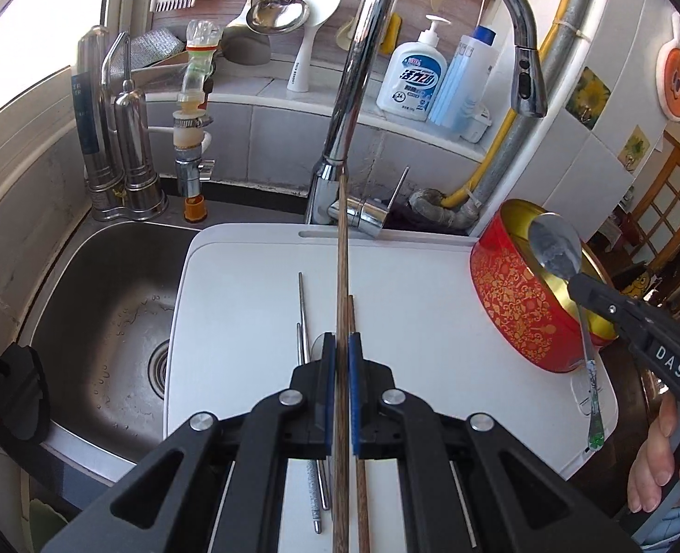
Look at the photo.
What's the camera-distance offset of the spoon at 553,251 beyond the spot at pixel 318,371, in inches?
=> 2.4 in
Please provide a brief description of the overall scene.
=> The photo shows a kitchen sink area with a large white board laid beside the exposed part of a metal basin. Black gripper jaws hold a long wooden stick over the board, where several slender utensils are lying. A decorated red tin stands to the right, and bottles and kitchen utensils are arranged on the ledge behind the faucet.
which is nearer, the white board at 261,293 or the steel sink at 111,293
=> the white board
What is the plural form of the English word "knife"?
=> Knives
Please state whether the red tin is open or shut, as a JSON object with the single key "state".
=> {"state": "open"}
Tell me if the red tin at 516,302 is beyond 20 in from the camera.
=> no
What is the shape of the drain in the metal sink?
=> Round
